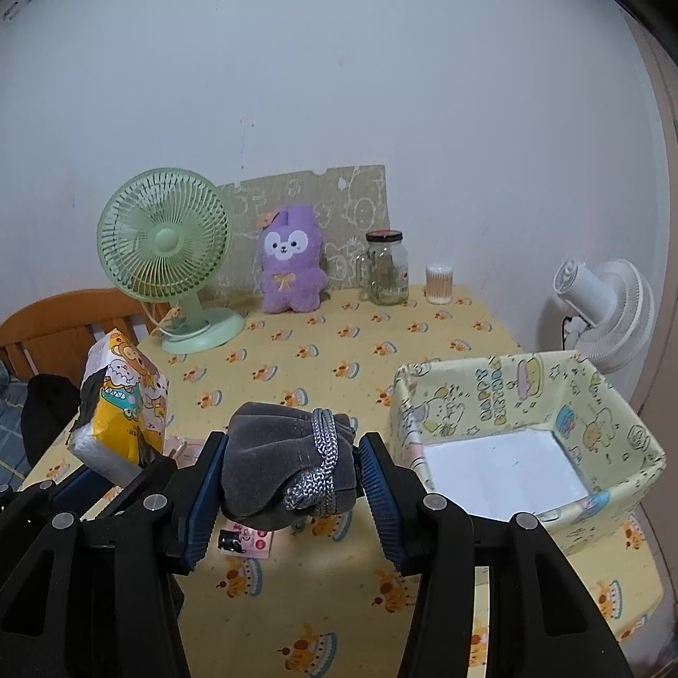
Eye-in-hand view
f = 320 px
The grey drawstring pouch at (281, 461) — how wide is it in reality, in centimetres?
4.5 cm

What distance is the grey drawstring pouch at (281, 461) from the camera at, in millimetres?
103 mm

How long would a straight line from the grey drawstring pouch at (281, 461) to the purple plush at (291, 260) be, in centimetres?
54.0 cm

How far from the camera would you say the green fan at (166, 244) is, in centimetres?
41.8 cm

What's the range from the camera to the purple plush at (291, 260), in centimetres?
59.5 cm

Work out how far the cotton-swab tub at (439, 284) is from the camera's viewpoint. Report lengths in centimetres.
56.1 cm

